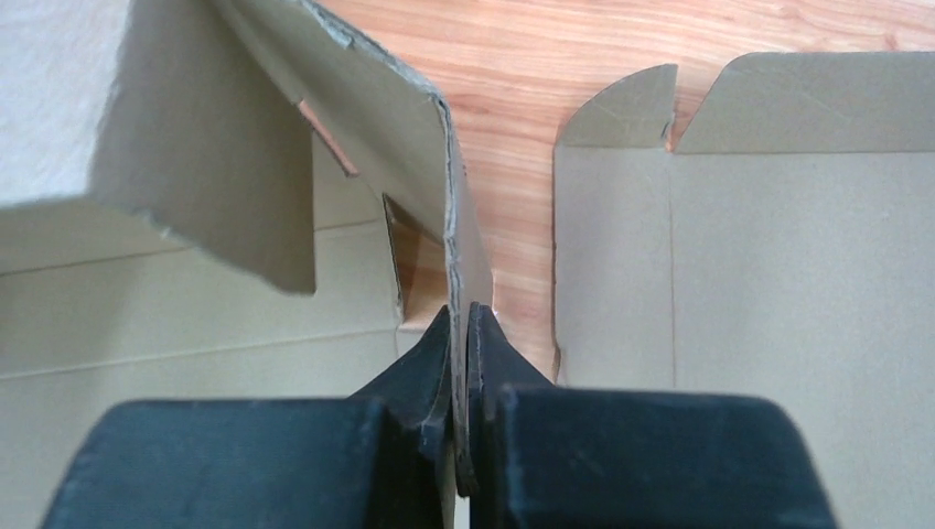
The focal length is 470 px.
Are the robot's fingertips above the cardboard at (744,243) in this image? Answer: No.
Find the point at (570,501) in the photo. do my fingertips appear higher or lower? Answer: In the photo, the fingertips appear higher than the point at (570,501).
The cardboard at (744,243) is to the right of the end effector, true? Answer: yes
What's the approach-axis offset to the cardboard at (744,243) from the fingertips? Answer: Still 8.0cm.
